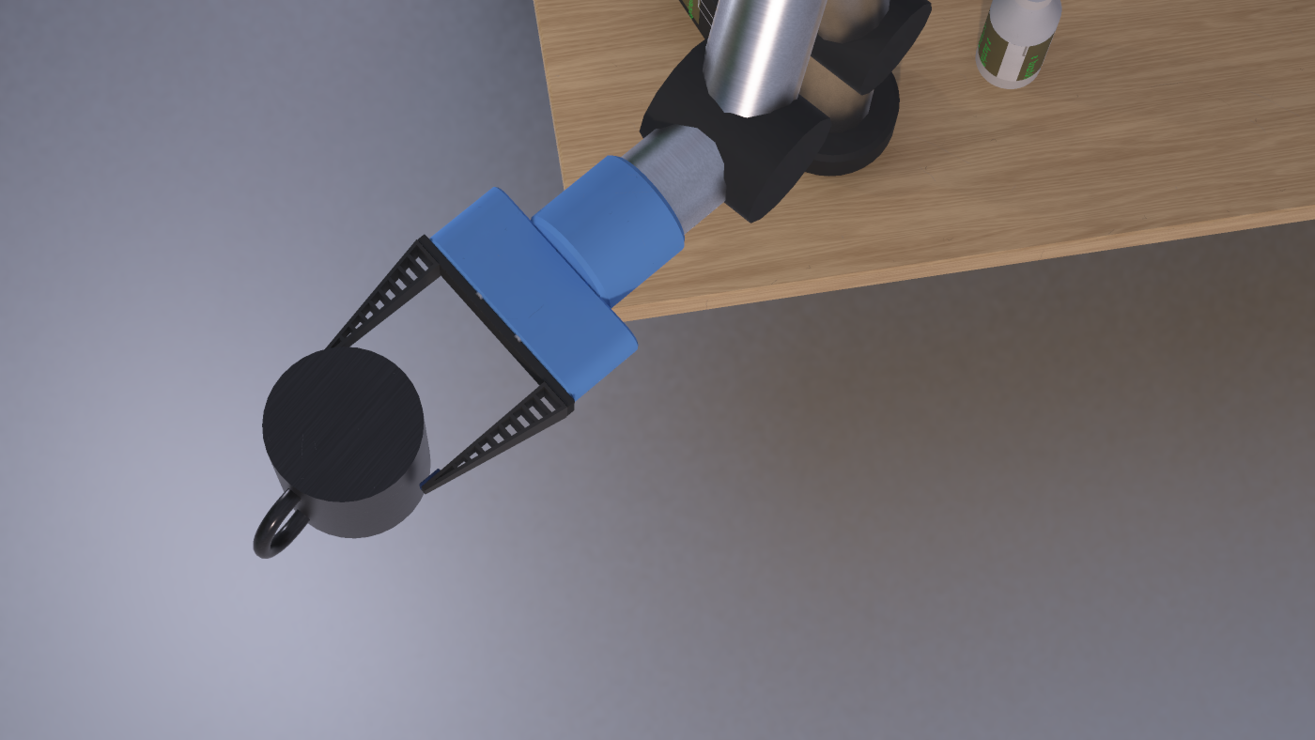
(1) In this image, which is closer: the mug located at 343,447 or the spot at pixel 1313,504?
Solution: the mug located at 343,447
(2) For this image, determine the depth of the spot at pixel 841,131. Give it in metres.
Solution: 1.81 m
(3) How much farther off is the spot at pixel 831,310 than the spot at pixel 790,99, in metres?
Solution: 1.13 m
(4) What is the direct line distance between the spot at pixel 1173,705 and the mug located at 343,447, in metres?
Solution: 1.32 m
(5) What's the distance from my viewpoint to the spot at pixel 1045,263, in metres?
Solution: 2.58 m
